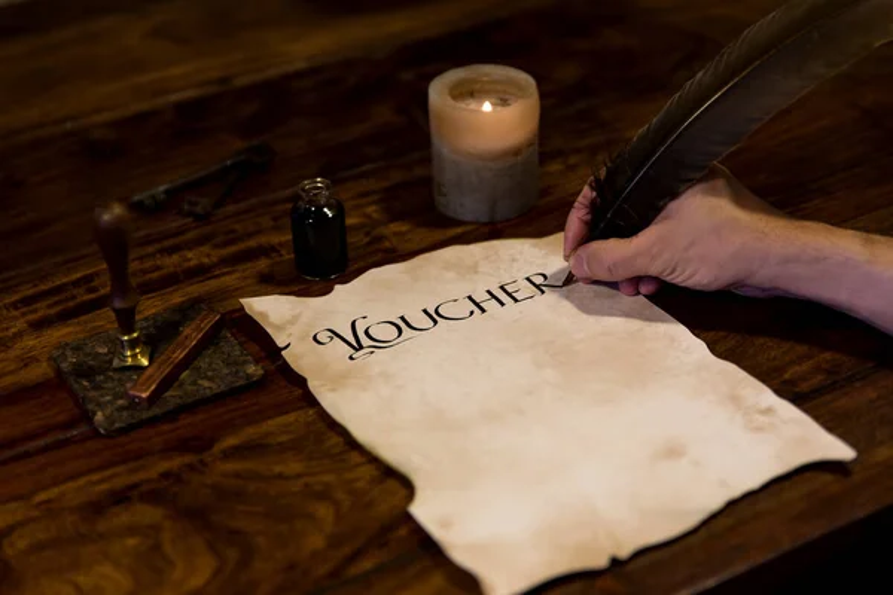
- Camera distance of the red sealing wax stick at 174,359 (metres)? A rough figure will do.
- 0.99 metres
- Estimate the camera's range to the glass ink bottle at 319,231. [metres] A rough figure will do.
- 1.06 metres
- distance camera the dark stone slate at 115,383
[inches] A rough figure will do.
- 39 inches
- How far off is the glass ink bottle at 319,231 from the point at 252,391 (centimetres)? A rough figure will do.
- 12 centimetres
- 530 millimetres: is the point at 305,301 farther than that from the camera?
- yep
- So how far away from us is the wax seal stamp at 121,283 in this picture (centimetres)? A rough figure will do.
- 98 centimetres
